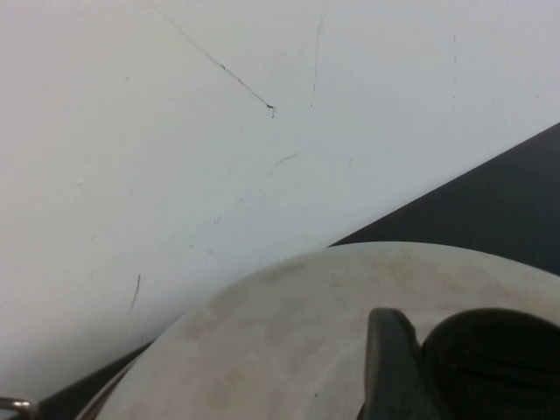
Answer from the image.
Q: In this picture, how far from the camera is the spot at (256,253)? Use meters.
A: 0.417 meters
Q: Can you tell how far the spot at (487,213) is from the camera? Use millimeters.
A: 524 millimeters
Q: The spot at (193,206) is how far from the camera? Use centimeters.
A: 35.7 centimeters
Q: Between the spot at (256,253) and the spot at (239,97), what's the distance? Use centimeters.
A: 13.1 centimeters
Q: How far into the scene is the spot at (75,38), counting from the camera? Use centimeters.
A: 26.3 centimeters
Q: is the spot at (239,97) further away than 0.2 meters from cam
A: Yes
